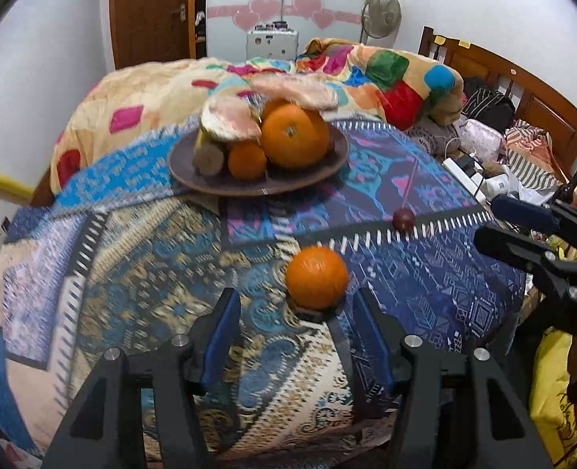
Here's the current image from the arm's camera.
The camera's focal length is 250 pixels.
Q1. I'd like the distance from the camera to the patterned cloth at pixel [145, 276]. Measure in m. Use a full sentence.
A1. From where the picture was taken, the patterned cloth at pixel [145, 276] is about 0.154 m away.

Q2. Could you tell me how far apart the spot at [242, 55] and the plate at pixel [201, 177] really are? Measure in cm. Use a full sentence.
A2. The direct distance between the spot at [242, 55] and the plate at pixel [201, 177] works out to 194.1 cm.

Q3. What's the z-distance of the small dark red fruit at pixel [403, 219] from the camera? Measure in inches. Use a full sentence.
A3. The distance from the camera to the small dark red fruit at pixel [403, 219] is 7.3 in.

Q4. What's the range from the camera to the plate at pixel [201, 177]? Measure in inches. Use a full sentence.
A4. In this image, the depth of the plate at pixel [201, 177] is roughly 8.5 in.

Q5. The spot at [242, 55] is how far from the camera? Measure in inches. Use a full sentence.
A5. From the viewpoint of this photo, the spot at [242, 55] is 61.3 in away.

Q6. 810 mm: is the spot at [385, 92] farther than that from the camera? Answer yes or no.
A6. No.

